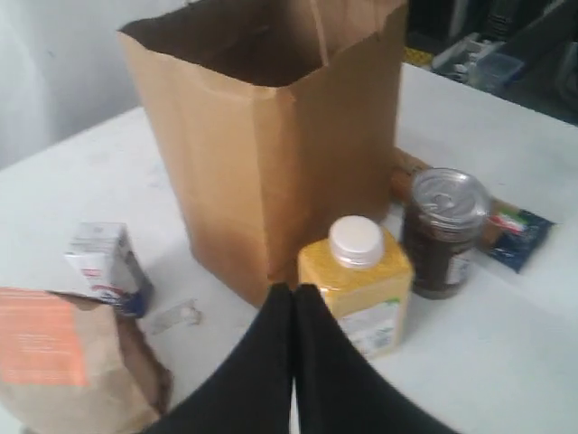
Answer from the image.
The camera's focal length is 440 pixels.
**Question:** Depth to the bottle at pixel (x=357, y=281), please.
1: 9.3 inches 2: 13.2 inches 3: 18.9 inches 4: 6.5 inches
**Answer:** 2

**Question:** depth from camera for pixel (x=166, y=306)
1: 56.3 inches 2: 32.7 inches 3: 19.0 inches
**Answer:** 3

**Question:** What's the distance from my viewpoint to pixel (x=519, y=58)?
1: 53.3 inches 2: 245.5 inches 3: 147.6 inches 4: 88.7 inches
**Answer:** 4

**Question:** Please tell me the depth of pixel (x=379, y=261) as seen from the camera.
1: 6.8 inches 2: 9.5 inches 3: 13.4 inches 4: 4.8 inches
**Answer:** 3

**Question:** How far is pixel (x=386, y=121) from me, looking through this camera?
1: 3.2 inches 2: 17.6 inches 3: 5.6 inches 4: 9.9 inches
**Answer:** 2

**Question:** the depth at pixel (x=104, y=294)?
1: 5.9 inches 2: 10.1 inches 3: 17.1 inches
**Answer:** 3

